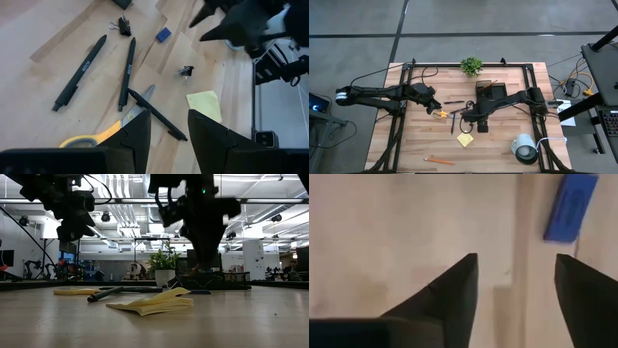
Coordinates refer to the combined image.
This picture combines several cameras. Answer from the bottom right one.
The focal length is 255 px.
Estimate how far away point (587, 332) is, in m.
0.080
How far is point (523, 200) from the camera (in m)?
0.158
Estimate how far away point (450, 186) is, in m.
0.149
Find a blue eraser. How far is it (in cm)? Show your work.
Location: (569, 206)
Opposite edges: (554, 202), (585, 212)
Size in the image = √((585 - 554)² + (212 - 202)²) = 33 px
Actual size ≈ 2.1 cm
Distance from the camera = focal length × actual size / size in the image = 255 × 2.1 / 33 = 16.2 cm
